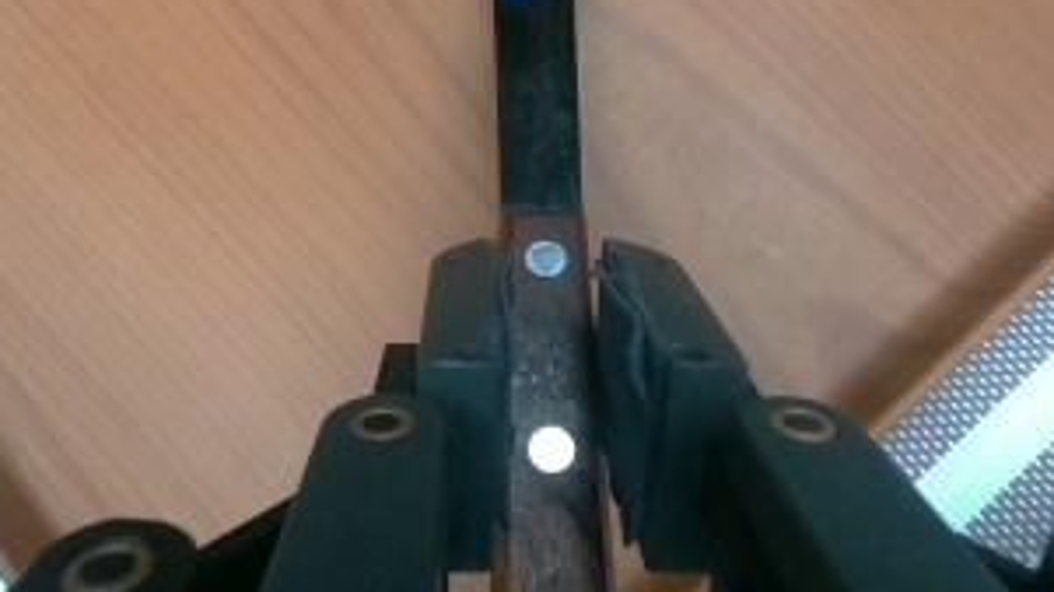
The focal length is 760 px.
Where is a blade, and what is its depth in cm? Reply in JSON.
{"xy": [537, 162], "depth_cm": 11.6}
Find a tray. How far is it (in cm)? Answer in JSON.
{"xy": [120, 85], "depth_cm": 15.7}
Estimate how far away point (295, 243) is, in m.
0.149
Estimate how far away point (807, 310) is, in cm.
14.2
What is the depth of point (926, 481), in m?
0.138
